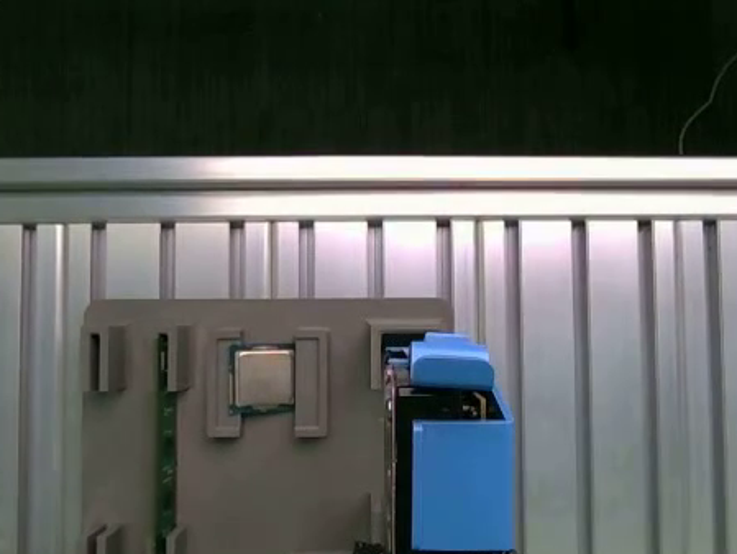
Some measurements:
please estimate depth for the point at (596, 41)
about 1200 millimeters
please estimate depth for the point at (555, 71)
about 1194 millimeters
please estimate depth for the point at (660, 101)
about 1194 millimeters
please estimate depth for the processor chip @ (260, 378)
about 353 millimeters
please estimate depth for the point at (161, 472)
about 339 millimeters
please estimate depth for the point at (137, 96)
about 1195 millimeters
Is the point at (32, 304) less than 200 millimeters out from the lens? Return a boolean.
false
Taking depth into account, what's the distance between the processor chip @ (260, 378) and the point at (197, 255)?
about 80 millimeters
